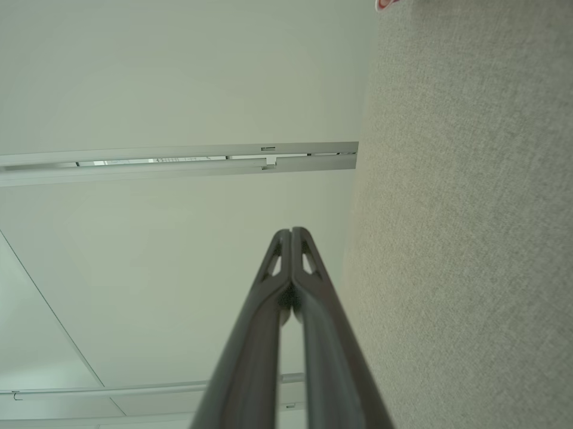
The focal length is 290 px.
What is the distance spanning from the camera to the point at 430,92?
21.4cm

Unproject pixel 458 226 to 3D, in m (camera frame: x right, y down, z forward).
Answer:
(0.110, 0.008, 0.189)

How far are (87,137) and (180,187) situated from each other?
0.778 ft

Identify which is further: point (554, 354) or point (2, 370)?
point (2, 370)

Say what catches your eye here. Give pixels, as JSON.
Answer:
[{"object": "garment", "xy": [387, 3]}]

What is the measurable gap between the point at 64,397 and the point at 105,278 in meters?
0.722

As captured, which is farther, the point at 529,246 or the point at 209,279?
the point at 209,279

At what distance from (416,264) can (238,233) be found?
0.641 m

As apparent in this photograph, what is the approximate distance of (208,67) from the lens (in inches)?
24.68

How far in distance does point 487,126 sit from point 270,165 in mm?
613

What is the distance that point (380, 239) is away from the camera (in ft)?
1.030

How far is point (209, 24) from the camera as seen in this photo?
58.6 cm

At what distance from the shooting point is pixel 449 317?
202 mm

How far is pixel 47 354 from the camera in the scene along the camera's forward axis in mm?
1002

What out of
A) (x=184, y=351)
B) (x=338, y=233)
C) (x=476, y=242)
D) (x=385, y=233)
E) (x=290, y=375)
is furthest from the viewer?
(x=290, y=375)

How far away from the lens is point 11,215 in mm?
729

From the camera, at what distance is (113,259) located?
82.4 centimetres

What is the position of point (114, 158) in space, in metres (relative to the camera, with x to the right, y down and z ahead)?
(-0.414, -0.134, 0.695)
